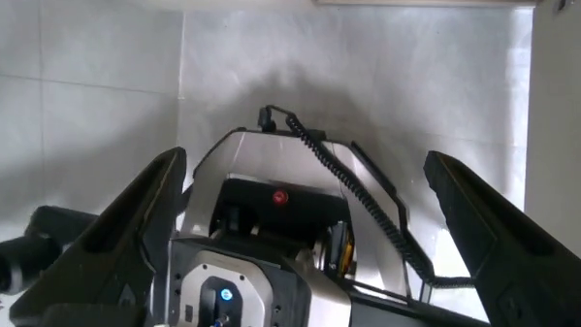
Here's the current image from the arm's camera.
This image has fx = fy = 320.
Point column 48, row 91 lies at roughly 626 mm from the camera.
Point column 445, row 49 lies at roughly 739 mm from the camera.
Point column 455, row 99 lies at roughly 756 mm from the camera.
Point column 214, row 189 lies at roughly 691 mm from the camera.
Point column 432, row 113 lies at roughly 776 mm from the camera.
Point column 255, row 83 lies at roughly 900 mm from the camera.
